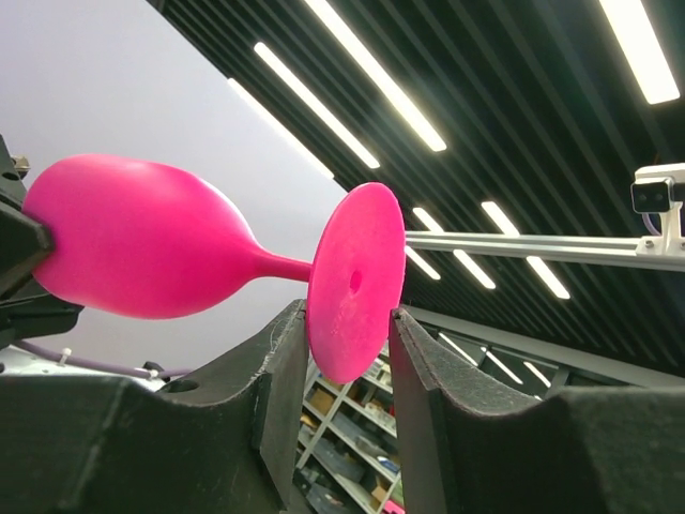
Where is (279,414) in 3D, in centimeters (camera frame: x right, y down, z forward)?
(-1.6, 3.6, 9.9)

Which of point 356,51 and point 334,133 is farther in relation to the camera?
point 334,133

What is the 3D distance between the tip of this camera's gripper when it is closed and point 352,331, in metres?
0.007

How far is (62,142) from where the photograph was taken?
694 mm

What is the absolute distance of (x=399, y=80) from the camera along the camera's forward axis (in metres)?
2.32

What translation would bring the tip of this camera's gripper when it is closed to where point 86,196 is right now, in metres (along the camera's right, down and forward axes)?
(-0.116, -0.047, 0.034)

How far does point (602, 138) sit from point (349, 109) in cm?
156.8

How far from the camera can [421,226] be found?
3.76 m

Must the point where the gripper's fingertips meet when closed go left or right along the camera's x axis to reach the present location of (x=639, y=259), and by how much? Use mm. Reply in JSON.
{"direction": "right", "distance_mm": 401}

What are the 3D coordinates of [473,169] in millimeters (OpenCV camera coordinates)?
(791, -578, 2650)

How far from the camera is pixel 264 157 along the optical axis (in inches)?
34.71

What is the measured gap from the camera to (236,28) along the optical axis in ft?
9.09

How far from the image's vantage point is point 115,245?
178mm

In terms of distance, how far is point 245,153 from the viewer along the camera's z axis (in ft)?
2.81

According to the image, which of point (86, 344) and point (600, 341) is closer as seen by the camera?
point (86, 344)

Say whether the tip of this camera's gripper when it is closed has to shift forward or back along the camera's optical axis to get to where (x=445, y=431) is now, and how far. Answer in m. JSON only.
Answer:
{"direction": "back", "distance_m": 0.086}

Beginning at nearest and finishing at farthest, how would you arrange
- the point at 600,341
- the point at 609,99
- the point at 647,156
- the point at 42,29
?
the point at 42,29 < the point at 609,99 < the point at 647,156 < the point at 600,341

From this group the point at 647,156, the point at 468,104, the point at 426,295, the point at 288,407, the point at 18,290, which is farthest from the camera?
the point at 426,295

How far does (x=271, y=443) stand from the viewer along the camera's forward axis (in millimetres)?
88

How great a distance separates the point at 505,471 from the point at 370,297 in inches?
4.35

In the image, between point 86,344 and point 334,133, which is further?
point 334,133

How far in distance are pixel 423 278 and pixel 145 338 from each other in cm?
430.2

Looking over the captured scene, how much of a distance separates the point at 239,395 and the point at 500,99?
7.642 ft

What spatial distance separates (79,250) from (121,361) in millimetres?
693

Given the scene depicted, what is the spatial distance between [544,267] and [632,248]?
2913mm

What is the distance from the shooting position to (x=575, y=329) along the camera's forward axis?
3.91 meters

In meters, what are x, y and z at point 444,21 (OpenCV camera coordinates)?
(0.441, -1.101, 1.910)
